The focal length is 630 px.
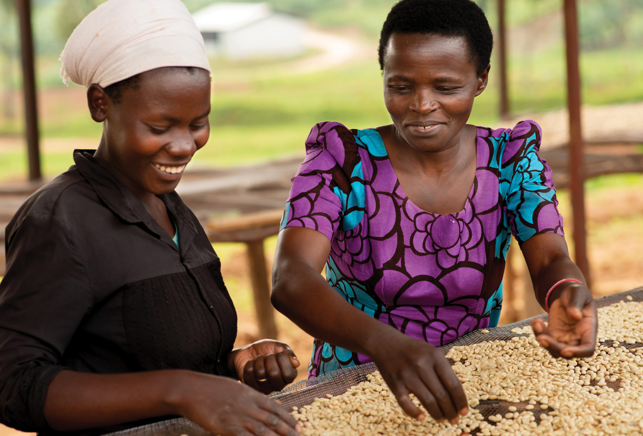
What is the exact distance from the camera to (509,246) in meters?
2.08

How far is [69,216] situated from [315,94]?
568 inches

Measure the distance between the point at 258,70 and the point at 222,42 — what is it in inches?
45.2

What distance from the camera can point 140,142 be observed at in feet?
4.50

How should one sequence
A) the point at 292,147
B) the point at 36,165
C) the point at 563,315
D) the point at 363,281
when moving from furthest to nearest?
the point at 292,147
the point at 36,165
the point at 363,281
the point at 563,315

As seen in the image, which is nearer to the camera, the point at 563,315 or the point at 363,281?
the point at 563,315

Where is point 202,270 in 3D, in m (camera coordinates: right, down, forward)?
(-0.29, 0.13, 1.56)

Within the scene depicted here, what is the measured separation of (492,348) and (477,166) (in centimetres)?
57

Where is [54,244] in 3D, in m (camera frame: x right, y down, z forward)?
(-0.53, 0.05, 1.27)

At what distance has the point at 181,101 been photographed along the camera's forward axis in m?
1.37

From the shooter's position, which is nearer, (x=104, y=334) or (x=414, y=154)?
(x=104, y=334)

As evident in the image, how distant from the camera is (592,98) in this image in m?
14.2

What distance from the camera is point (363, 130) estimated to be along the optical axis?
204 centimetres

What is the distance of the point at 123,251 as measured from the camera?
4.53 feet

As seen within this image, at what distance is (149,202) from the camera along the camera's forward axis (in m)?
1.58

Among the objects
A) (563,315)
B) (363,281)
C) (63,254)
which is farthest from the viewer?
(363,281)

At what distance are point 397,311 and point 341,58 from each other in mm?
14647

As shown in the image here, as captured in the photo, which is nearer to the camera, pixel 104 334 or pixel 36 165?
pixel 104 334

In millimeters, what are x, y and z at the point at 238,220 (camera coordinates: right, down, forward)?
(-553, 15, 4230)

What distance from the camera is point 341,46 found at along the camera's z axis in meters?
16.2

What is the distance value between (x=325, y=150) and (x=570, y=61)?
314 centimetres

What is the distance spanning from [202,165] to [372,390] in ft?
18.6

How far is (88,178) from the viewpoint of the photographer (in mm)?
1409
